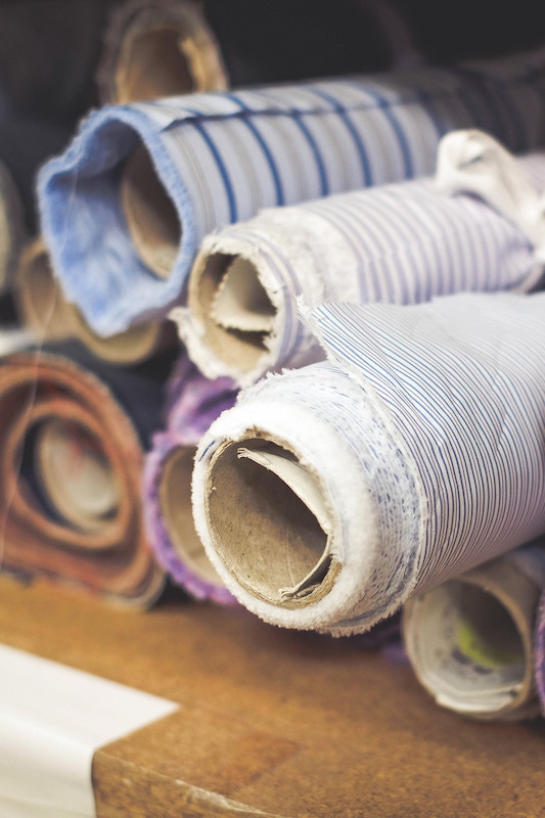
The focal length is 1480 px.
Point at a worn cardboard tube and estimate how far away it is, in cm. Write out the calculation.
Pixel: (477, 642)
Edges: (468, 573), (487, 718)
Size in pixels = sqrt((487 - 468)**2 + (718 - 573)**2) = 146 px
True size ~ 5.1 cm
Depth = focal length * true size / size in pixels = 1480 * 5.1 / 146 = 51.7 cm
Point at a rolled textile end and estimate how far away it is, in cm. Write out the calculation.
Pixel: (307, 505)
Edges: (264, 382), (354, 632)
Size in pixels = sqrt((354 - 264)**2 + (632 - 382)**2) = 266 px
True size ~ 7.3 cm
Depth = focal length * true size / size in pixels = 1480 * 7.3 / 266 = 40.6 cm
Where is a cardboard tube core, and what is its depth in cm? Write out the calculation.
Pixel: (269, 521)
Edges: (238, 442), (302, 603)
Size in pixels = sqrt((302 - 238)**2 + (603 - 442)**2) = 173 px
True size ~ 5.0 cm
Depth = focal length * true size / size in pixels = 1480 * 5.0 / 173 = 42.8 cm
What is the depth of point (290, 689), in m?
0.542
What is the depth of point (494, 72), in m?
0.672
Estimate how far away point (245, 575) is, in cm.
42.5
